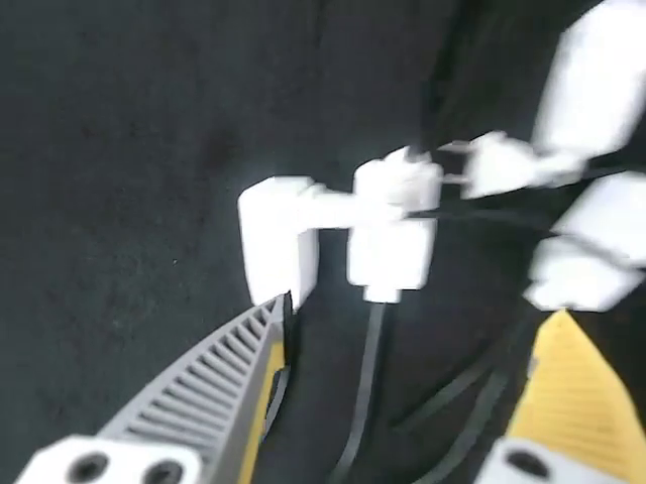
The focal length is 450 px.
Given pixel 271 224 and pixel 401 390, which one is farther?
pixel 401 390

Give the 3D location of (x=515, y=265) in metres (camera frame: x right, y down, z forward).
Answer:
(0.083, 0.010, 0.196)

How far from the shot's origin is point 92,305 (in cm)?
22.1

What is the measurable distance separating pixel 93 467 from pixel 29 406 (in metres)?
0.202

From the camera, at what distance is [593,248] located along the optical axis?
0.168 metres

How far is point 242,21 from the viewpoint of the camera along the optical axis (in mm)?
191

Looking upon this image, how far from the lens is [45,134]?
0.688ft

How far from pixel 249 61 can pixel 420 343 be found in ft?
0.473

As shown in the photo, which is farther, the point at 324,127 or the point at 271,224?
the point at 324,127

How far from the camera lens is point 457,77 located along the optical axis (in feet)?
0.610

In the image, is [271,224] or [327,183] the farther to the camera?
[327,183]

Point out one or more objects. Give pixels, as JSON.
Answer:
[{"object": "black cable", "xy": [371, 344]}]

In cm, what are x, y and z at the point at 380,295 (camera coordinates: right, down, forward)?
(2.5, 2.3, 19.6)

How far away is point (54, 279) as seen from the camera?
22.2 centimetres

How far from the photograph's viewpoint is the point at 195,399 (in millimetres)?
90

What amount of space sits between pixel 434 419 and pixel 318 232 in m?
0.102

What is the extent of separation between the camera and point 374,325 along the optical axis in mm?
207

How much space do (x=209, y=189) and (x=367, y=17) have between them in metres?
0.098
